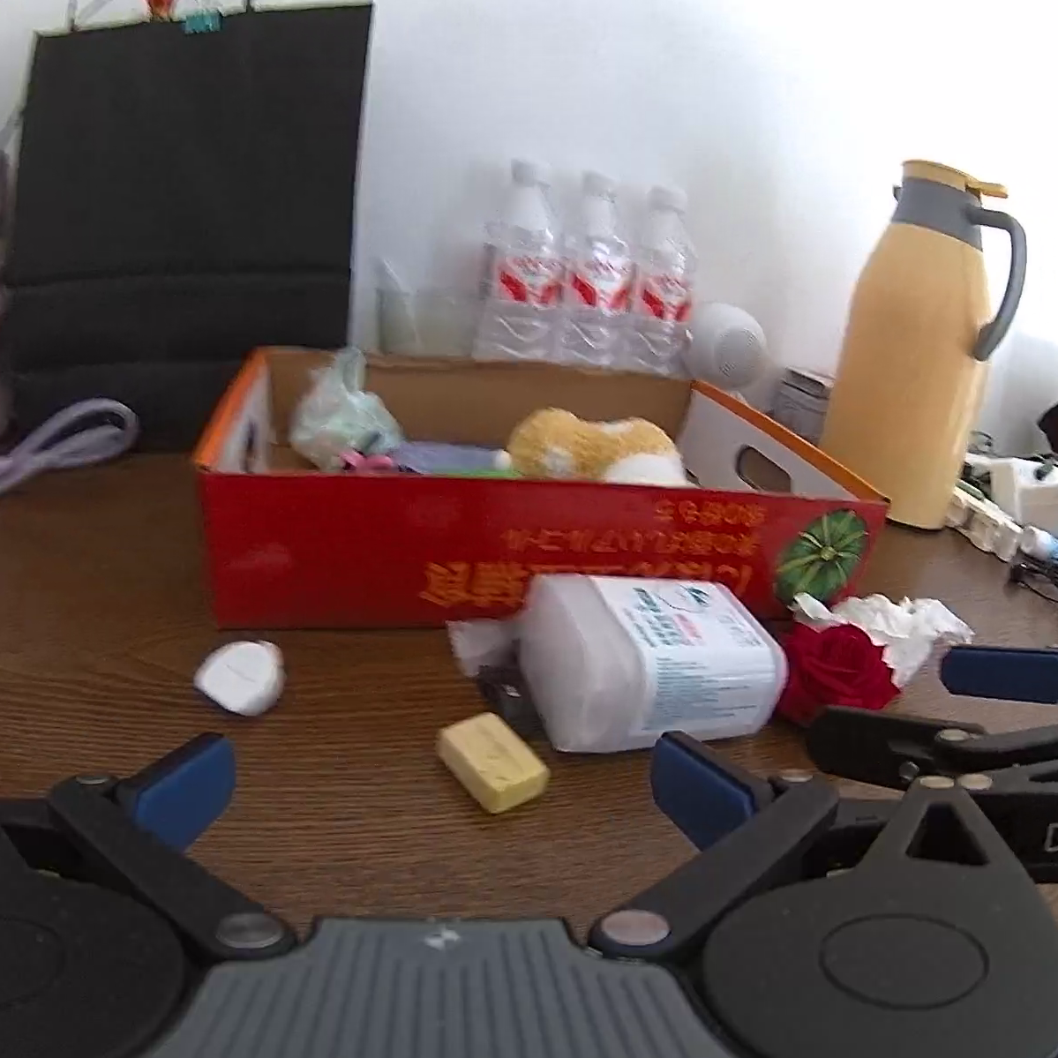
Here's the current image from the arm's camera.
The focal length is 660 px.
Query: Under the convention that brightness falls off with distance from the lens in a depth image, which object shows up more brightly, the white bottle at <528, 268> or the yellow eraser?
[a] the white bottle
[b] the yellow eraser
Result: b
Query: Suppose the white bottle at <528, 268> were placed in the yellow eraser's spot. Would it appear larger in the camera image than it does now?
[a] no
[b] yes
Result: b
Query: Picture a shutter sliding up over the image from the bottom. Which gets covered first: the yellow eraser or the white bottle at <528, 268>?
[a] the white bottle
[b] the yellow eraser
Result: b
